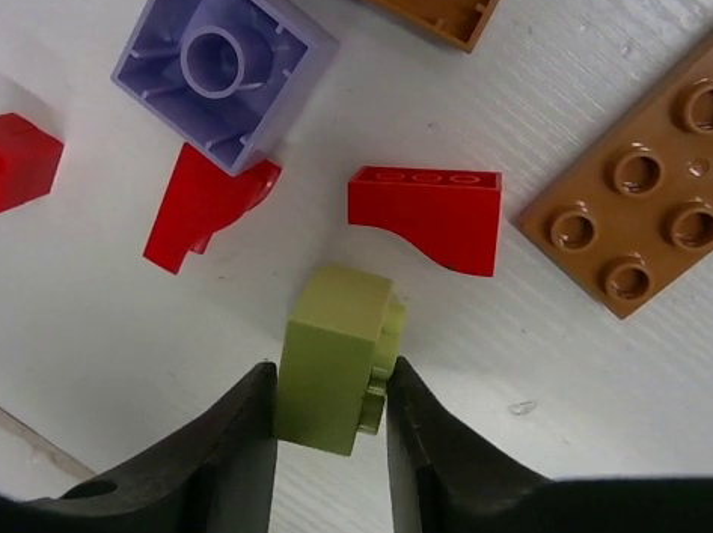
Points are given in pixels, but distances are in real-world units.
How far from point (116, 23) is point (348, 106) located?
0.189 ft

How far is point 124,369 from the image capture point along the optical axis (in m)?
0.177

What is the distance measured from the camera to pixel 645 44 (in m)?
0.118

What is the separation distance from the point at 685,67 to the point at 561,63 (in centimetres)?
2.2

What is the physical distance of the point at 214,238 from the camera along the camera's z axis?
15.4cm

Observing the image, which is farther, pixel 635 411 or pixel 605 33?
pixel 635 411

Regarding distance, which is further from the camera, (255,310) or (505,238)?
(255,310)

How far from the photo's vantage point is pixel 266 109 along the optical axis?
11.9 cm

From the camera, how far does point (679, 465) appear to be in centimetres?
14.8

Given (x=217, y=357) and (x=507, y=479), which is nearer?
(x=507, y=479)

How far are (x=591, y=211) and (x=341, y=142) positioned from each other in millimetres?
56

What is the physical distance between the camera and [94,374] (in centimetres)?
18.0

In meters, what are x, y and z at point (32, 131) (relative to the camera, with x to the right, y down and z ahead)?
(-0.082, -0.034, 0.151)

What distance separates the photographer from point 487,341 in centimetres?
14.8

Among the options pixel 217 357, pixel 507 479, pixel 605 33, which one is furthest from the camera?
pixel 217 357

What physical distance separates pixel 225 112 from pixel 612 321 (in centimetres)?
9.8

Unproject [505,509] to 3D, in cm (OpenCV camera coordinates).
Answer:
(1.0, 1.7, 4.0)

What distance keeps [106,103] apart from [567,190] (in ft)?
0.361

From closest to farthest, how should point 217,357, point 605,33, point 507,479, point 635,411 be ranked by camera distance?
point 507,479, point 605,33, point 635,411, point 217,357

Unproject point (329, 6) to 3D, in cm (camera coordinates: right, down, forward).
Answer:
(-0.6, -5.5, 12.8)

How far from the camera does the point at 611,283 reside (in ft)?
0.404

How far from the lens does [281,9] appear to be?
111 mm

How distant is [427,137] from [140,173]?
0.239 ft
